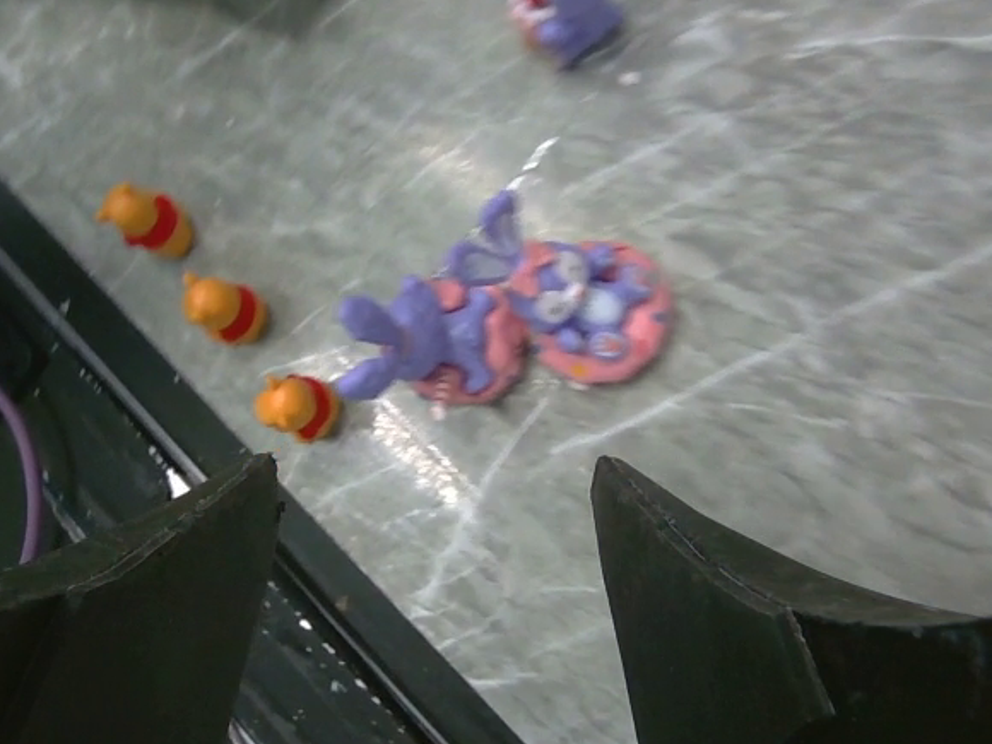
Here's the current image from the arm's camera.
Operator: How far should I advance the hand so its fingertips are level with the purple-pink toy at (565, 17)? (Unit: m) A rough figure will do.
Robot: 0.22 meters.
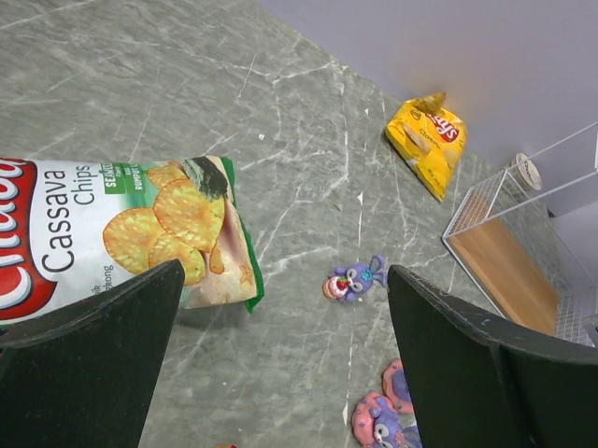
Operator: How far should I advance the hand so its fingertips are level with the purple toy at (349, 282)? (Unit: m) A rough figure will do.
Robot: 0.15 meters.
